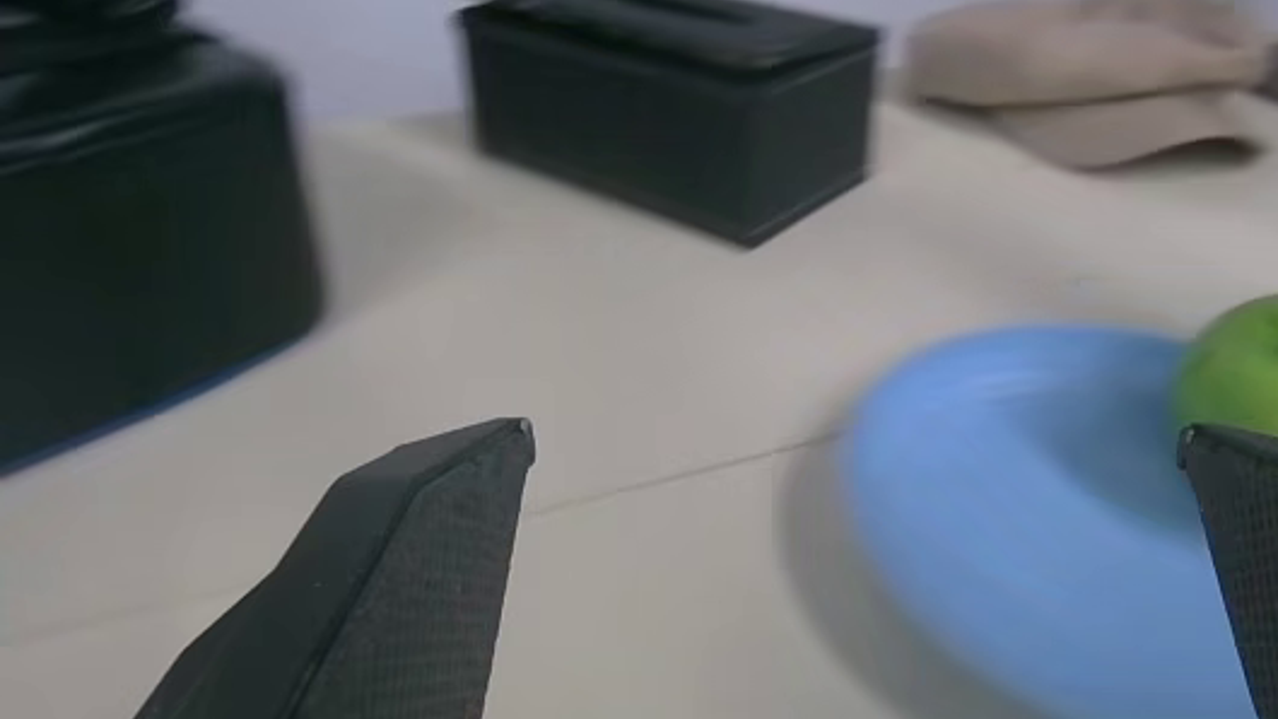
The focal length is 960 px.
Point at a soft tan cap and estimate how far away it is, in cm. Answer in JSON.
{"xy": [1105, 80], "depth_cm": 56.0}
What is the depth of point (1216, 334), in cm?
30.2
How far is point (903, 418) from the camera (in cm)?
32.2
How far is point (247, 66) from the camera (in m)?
0.34
